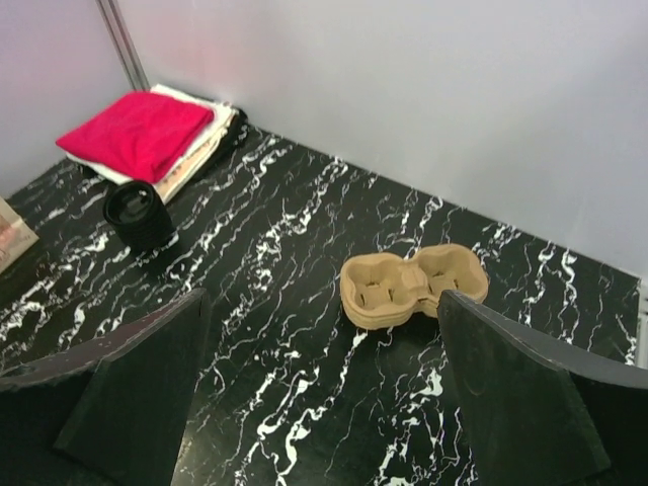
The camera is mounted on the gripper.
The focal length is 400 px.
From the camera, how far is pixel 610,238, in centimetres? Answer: Depth: 66.5 cm.
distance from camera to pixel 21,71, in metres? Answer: Looks like 0.746 m.
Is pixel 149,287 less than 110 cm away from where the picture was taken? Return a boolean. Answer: true
